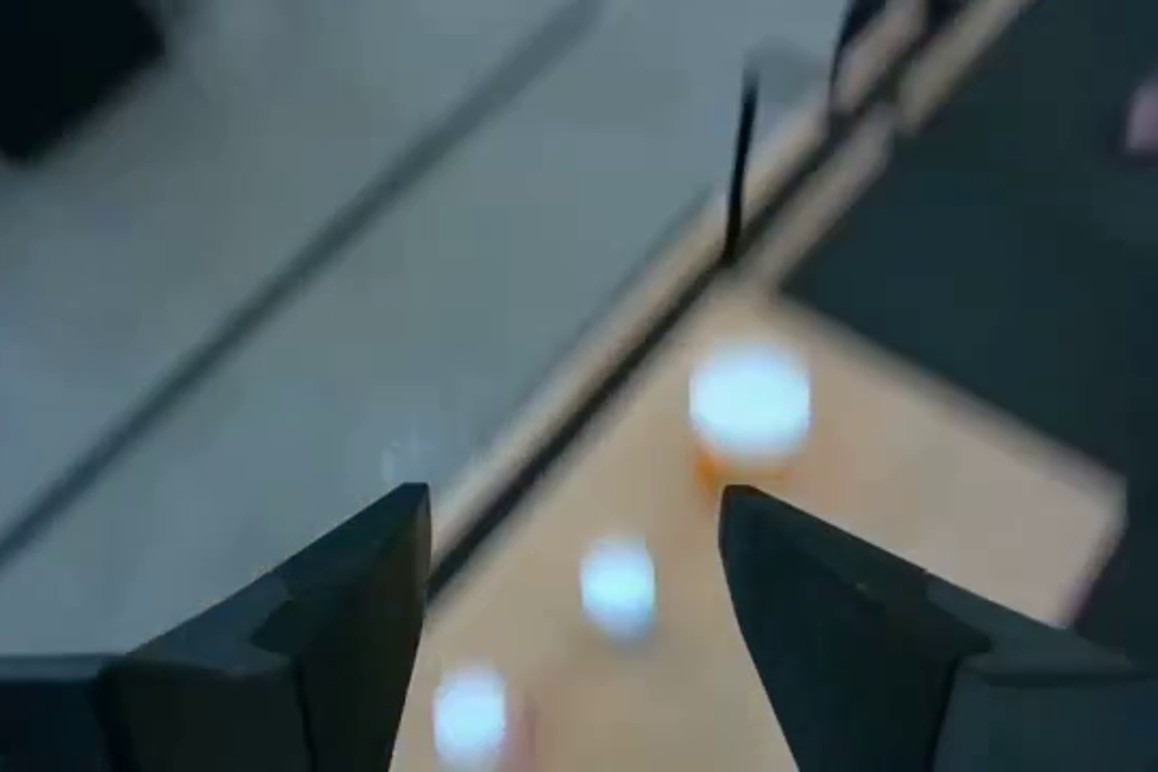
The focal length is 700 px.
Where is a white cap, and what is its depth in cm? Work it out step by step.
Location: (749, 384)
Edge pixels: (691, 403), (809, 403)
Apparent size = 809 − 691 = 118 px
Actual size ≈ 4.3 cm
Distance from the camera = focal length × actual size ÷ apparent size = 700 × 4.3 ÷ 118 = 25.5 cm
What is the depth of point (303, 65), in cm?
203.3
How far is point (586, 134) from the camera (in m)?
1.660
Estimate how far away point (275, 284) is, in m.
1.664
